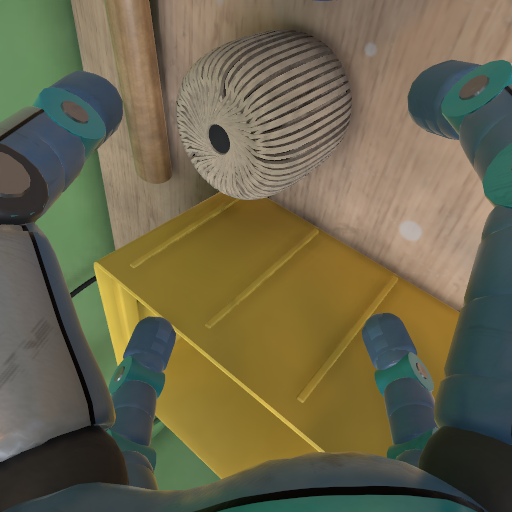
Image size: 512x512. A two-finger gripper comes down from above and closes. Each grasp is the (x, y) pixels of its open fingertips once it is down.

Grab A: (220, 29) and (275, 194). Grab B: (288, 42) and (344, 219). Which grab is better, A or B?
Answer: A

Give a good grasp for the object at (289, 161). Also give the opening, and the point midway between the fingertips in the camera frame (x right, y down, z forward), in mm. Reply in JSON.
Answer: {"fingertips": [[224, 25], [300, 196]], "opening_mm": 90, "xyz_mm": [4, -71, 208]}

